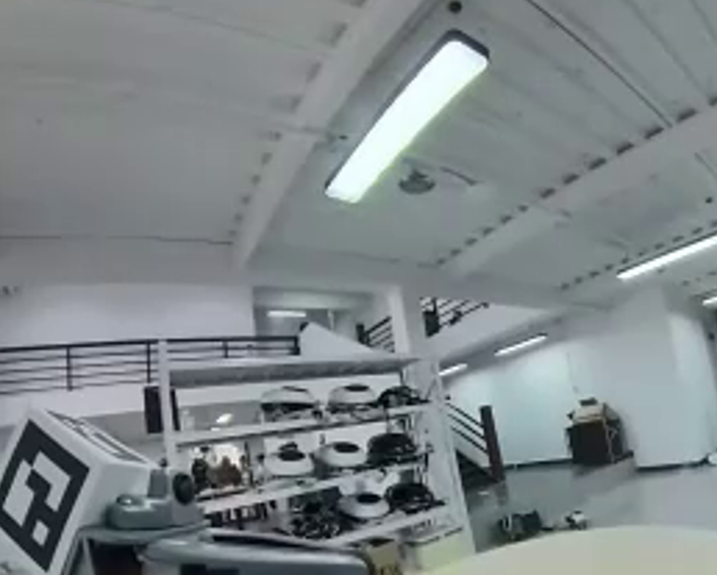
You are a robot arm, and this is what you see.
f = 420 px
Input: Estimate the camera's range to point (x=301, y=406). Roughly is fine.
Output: 275 cm.
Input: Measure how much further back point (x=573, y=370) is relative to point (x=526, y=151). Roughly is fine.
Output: 218 cm.
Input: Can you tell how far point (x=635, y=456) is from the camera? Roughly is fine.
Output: 403 cm.
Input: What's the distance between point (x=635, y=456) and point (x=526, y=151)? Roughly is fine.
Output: 399 cm.
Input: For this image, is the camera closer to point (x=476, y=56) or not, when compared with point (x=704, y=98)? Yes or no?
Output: Yes.
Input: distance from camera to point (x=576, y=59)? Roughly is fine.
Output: 183 cm.
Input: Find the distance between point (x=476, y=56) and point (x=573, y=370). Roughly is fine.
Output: 435 cm.
